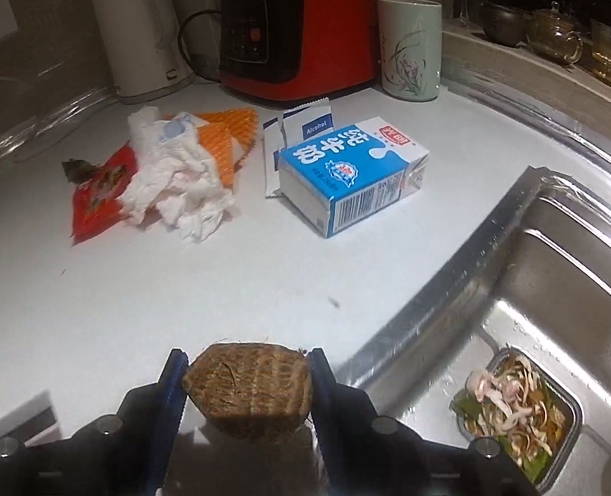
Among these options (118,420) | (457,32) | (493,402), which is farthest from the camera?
(457,32)

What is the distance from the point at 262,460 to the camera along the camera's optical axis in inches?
5.88

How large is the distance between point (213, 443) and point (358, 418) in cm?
10.8

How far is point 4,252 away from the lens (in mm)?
273

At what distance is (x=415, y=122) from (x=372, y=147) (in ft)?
0.543

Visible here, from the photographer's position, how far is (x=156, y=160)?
10.24 inches

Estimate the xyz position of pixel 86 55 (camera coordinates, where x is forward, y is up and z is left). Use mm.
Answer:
(514, 388, 401)

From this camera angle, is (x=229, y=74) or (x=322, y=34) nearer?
(x=322, y=34)

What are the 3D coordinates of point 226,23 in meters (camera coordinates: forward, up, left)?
(0.419, 0.321, 0.097)

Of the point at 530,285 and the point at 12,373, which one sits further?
the point at 530,285

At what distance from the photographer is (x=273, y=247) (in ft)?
0.828

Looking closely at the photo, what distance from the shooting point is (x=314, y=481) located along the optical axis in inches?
5.57

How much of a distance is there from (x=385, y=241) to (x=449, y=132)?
0.208 metres

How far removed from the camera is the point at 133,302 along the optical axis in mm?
222

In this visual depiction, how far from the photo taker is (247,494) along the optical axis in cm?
13.7

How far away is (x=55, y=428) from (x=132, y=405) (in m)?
0.142

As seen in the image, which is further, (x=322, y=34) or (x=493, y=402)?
(x=322, y=34)

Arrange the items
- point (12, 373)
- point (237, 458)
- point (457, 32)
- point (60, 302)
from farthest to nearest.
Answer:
point (457, 32) → point (60, 302) → point (12, 373) → point (237, 458)

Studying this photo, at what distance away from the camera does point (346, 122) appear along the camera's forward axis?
1.284 feet

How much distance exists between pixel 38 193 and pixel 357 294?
40.2 cm

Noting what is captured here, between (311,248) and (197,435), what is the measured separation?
0.146 m

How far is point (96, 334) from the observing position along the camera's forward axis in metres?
0.203

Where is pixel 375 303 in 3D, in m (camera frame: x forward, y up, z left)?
(0.214, -0.034, -0.044)
